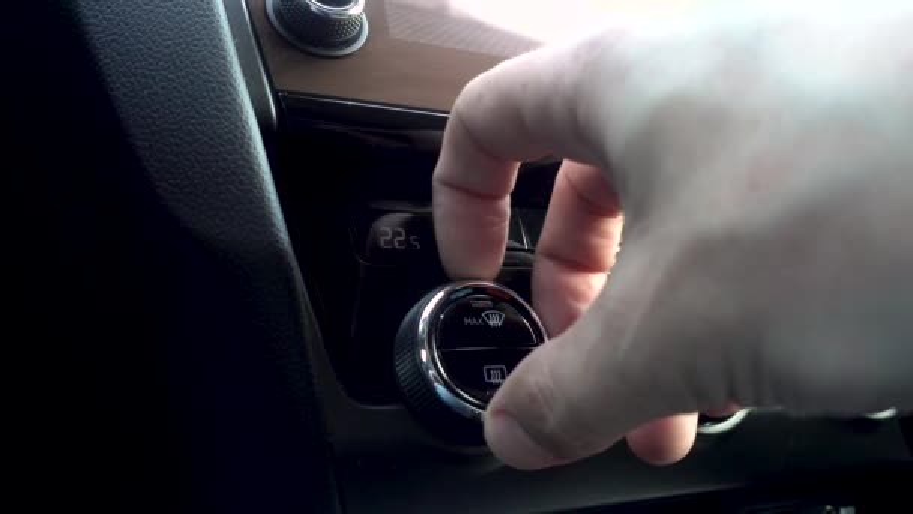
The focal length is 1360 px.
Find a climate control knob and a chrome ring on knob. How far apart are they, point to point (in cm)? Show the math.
Climate control knob: at (463, 353), depth ≈ 44.8 cm
Chrome ring on knob: at (433, 346), depth ≈ 44.3 cm
Difference in the image plane ≈ 1.0 cm
Depth difference = 44.8 − 44.3 = 0.5 cm
Total distance = √(difference in the image plane² + depth difference²) = √(1.0² + 0.5²) = 1.1 cm
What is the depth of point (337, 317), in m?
0.471
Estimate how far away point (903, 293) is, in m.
0.307
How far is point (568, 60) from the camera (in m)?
0.370
